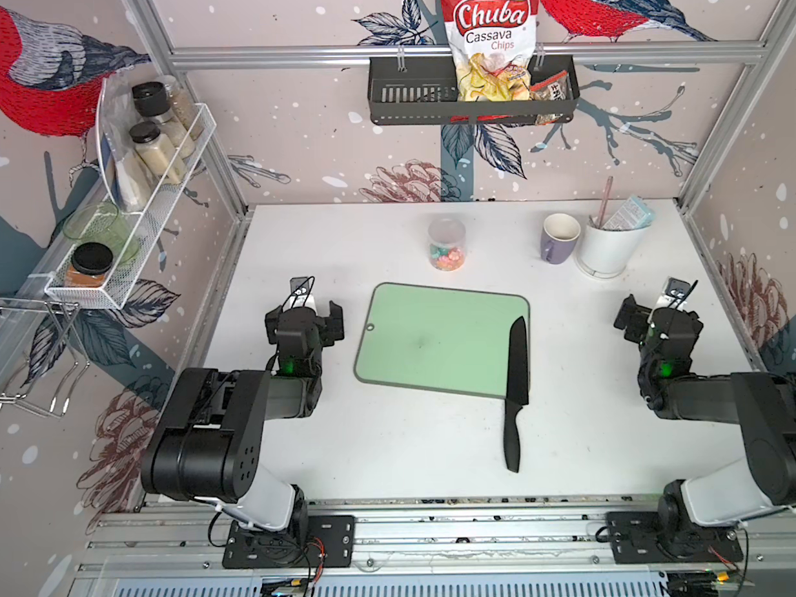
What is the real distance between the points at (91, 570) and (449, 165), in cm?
102.4
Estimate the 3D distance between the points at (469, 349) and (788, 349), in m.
0.626
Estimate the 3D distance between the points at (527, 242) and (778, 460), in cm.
73.7
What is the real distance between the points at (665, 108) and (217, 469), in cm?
111.9
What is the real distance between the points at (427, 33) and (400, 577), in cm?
96.6
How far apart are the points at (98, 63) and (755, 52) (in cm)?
121.7
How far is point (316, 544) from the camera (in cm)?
73.7
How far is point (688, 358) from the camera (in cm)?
72.3
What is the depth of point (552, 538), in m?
0.758
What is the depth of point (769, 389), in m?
0.493
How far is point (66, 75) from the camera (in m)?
0.726
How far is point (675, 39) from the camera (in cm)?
95.9
